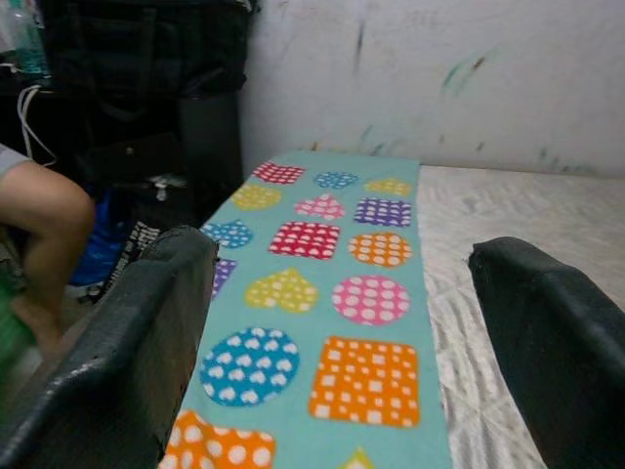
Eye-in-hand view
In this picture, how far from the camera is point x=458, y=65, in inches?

45.7 in

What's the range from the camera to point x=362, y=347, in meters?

0.577 m

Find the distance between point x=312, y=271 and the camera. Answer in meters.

0.743 m

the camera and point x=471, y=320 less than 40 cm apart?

No

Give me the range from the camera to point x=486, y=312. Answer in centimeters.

9.6 cm

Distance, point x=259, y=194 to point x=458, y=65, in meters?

0.701 m

